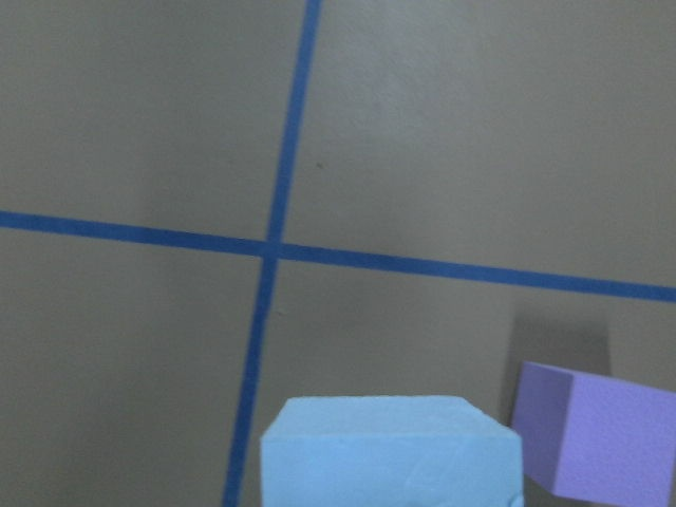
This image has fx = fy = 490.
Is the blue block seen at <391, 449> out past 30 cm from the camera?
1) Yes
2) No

2

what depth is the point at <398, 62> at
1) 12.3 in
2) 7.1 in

1

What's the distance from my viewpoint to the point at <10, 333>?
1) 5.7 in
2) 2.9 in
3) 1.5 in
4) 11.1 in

4

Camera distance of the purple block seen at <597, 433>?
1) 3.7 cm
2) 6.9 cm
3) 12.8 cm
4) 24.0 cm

4

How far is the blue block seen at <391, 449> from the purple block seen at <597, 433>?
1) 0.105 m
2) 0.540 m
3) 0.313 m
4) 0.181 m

4

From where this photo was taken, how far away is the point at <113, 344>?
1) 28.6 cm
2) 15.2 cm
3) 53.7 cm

1

